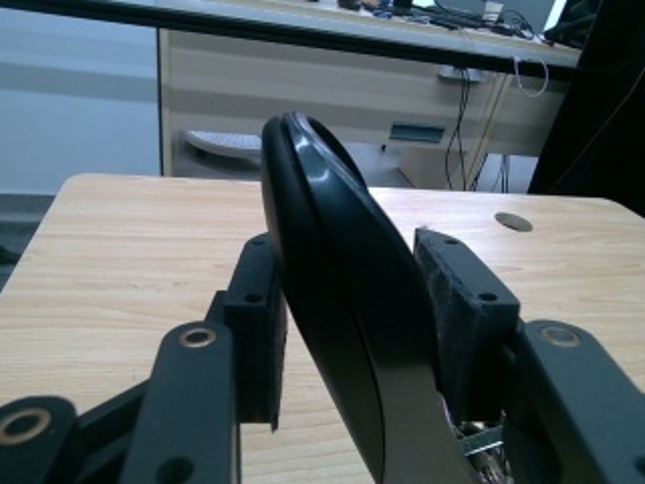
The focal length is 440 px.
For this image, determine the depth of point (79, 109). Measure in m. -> Approximately 1.27 m.
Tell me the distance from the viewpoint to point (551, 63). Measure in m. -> Approximately 1.29 m.
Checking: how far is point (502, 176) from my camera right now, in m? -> Approximately 1.88 m.
